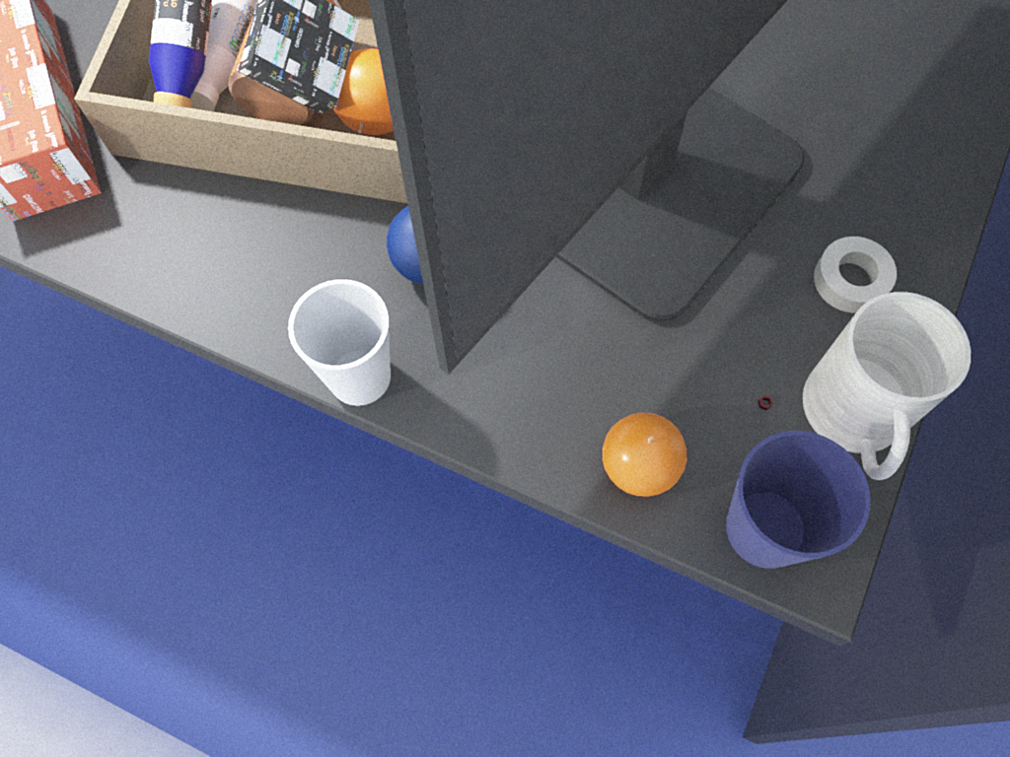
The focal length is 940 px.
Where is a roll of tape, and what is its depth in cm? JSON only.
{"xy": [862, 257], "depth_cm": 77.5}
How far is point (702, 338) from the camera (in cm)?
76.2
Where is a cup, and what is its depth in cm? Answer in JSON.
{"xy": [344, 338], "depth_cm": 73.8}
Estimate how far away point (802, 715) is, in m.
1.055
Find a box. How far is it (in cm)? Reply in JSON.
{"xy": [300, 49], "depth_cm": 74.9}
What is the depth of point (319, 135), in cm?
75.1
